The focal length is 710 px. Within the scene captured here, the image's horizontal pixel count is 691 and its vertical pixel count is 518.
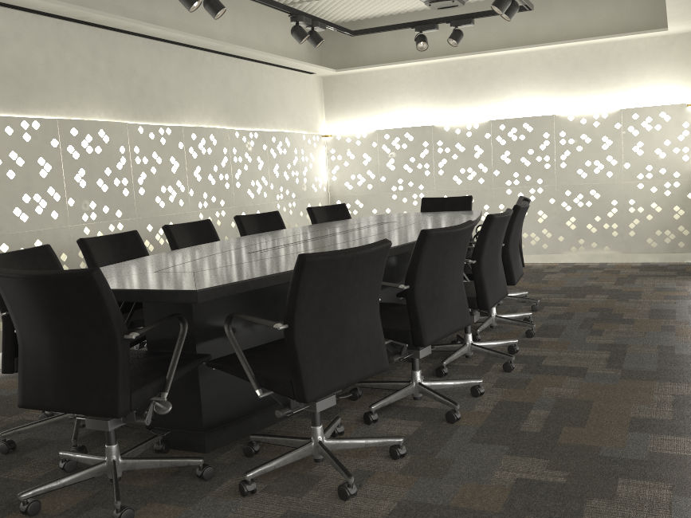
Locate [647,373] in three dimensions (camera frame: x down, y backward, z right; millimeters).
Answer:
(517, -3146, 1366)

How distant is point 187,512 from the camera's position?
212 centimetres

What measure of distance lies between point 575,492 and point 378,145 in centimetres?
557

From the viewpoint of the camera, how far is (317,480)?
2.27m

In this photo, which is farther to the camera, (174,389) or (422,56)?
(422,56)

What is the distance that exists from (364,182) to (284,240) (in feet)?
12.7

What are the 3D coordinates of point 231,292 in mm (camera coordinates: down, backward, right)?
(104, -2231, -357)

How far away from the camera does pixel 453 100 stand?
7.04 meters

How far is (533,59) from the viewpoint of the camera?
6.66 meters

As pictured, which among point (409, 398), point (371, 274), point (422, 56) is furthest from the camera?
point (422, 56)

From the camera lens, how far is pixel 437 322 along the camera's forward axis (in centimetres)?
273

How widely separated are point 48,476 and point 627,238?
17.7 feet

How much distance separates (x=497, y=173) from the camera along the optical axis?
695 cm

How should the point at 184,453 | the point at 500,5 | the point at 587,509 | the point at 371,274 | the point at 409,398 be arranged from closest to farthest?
the point at 587,509
the point at 371,274
the point at 184,453
the point at 409,398
the point at 500,5

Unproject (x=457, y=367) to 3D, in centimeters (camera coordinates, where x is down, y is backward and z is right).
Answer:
(53, -345, 55)

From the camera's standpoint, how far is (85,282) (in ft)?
6.55

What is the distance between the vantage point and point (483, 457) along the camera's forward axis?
2.36 metres

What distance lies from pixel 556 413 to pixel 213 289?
1.44 meters

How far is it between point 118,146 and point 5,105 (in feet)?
2.69

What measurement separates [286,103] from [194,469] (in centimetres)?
502

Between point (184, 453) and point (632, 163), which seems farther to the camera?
point (632, 163)

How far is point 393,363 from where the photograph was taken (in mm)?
3600

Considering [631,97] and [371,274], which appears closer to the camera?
[371,274]
